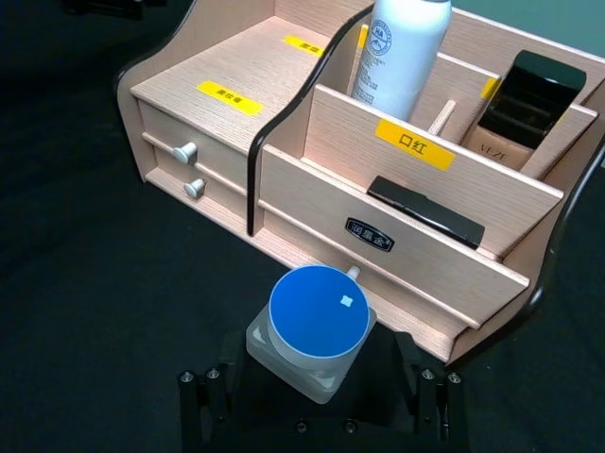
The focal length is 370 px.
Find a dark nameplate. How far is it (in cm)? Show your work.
Location: (370, 234)
Edges: (347, 221), (391, 248)
Size in the image = √((391 − 347)² + (248 − 221)²) = 52 px
True size ≈ 3.0 cm
Distance from the camera = focal length × true size / size in the image = 370 × 3.0 / 52 = 21.3 cm
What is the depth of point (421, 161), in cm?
23.1
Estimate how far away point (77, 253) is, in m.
0.261
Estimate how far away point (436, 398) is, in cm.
13.2
